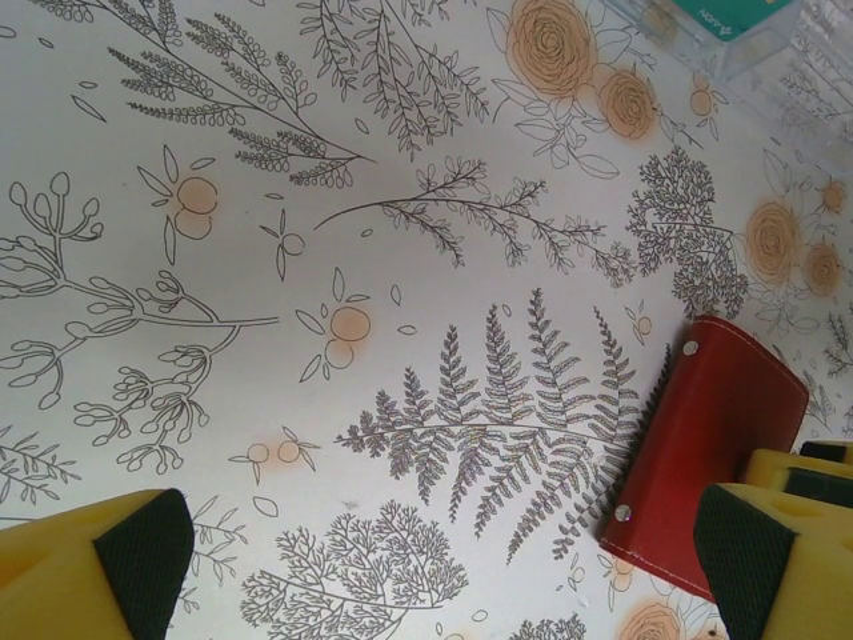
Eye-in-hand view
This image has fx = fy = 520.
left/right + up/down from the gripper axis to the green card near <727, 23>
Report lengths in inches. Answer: Go 4.8 inches to the right and 3.6 inches up.
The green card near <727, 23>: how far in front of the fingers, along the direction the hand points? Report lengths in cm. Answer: 18.2 centimeters forward.
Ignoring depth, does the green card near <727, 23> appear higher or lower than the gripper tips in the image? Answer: The green card near <727, 23> is higher in the image.
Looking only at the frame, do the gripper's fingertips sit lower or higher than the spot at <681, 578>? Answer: The gripper's fingertips are higher in the frame.
